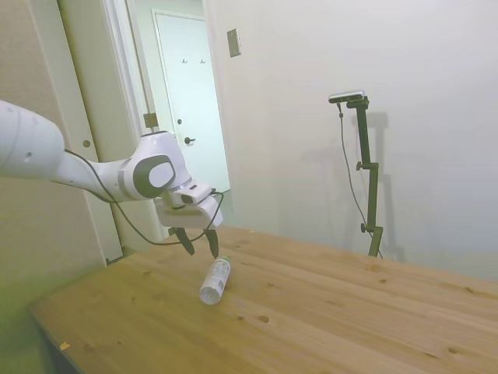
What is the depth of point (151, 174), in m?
0.639
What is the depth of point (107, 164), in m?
0.694
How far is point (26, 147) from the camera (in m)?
0.443
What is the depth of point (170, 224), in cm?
83.2
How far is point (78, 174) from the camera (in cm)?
63.0
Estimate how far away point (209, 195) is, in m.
0.752
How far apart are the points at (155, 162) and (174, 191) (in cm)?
10.3
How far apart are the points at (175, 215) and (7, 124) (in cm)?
43.4
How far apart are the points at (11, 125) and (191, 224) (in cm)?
44.1
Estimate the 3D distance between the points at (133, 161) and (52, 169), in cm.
17.3
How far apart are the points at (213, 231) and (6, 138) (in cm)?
47.8
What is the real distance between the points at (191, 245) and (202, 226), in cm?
12.6
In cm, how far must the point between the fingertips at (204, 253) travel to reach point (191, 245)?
4.7
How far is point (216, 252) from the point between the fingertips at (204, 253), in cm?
4.9
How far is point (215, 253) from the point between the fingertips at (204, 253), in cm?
5.0
